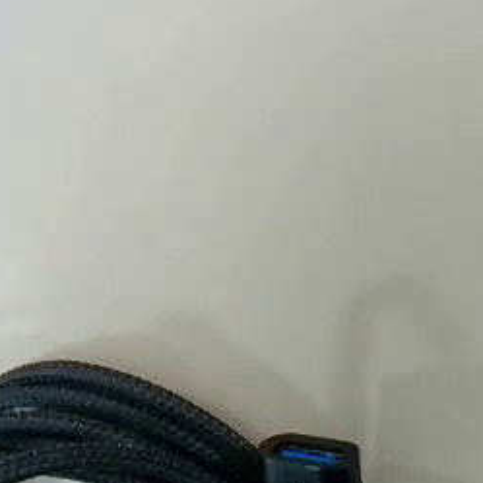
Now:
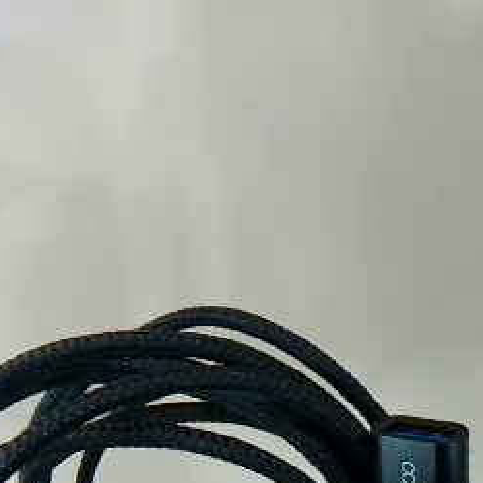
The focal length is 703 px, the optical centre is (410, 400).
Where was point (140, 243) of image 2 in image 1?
out of view
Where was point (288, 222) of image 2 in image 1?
[144, 248]
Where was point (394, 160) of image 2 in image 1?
[437, 149]
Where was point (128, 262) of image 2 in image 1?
out of view
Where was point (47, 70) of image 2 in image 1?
out of view
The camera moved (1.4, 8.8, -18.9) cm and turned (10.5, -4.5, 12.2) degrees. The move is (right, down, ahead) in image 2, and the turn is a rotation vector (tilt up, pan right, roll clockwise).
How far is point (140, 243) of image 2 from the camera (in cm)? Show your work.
In image 1: out of view, so can't triangulate
Estimated depth ≈ 32.2 cm
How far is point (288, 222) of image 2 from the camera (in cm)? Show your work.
In image 1: (144, 248)
Lens distortion: too large to triangulate
Estimated depth ≈ 31.9 cm
